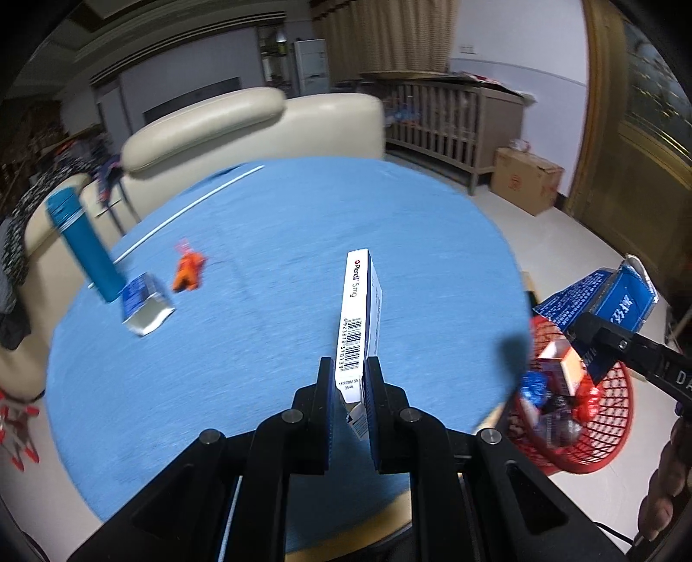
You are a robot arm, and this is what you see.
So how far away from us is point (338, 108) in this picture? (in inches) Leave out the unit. 27.9
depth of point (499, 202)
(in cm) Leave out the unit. 164.8
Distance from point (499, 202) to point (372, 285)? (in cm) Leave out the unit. 198.6
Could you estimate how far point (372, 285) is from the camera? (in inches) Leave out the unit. 6.8
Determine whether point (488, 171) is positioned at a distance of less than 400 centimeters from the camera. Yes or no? yes
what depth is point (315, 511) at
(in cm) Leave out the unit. 15.2
